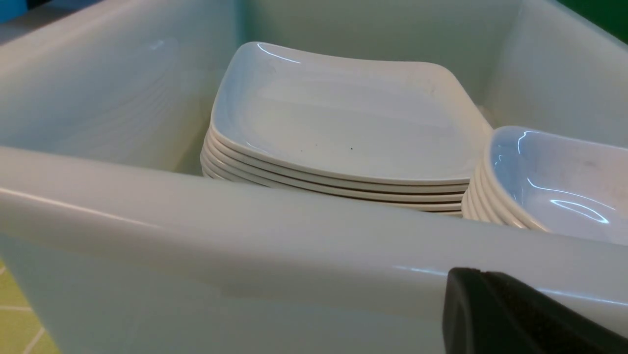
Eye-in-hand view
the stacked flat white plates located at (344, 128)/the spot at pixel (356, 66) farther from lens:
the spot at pixel (356, 66)
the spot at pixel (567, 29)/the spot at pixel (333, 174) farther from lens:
the spot at pixel (567, 29)
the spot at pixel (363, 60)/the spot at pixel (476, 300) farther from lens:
the spot at pixel (363, 60)
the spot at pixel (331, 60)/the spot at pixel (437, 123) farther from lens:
the spot at pixel (331, 60)
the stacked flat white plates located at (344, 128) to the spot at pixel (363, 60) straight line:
14.1 centimetres
